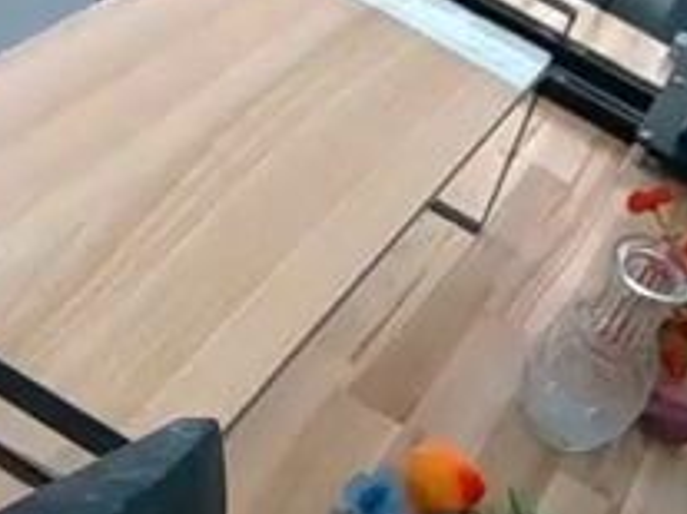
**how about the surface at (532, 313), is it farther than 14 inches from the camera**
Yes

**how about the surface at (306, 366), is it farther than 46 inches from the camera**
No

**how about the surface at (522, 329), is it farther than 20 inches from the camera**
Yes

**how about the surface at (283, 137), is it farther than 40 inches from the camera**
No

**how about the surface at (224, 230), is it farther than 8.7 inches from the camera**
Yes

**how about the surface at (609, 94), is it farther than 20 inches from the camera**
Yes

